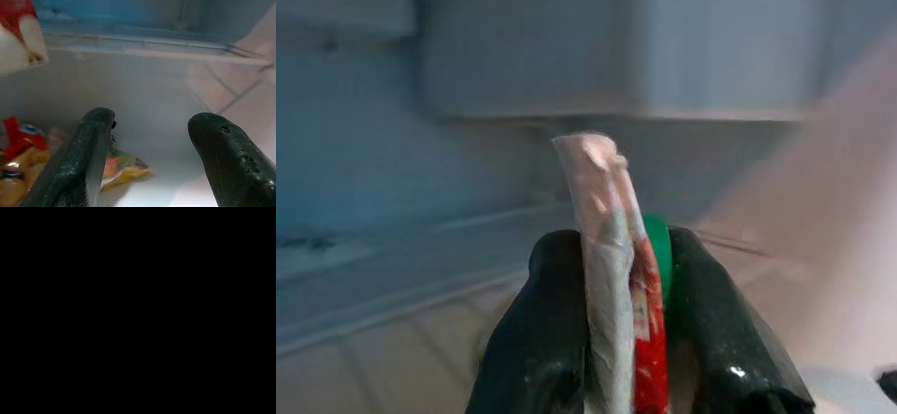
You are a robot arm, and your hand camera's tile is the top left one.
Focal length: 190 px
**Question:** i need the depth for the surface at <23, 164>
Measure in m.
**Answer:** Approximately 0.221 meters.

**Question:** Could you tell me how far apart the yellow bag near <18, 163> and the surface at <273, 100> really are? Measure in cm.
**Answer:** roughly 28.4 centimeters

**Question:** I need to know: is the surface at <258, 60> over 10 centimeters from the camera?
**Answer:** yes

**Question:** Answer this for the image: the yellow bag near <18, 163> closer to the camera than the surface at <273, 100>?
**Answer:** no

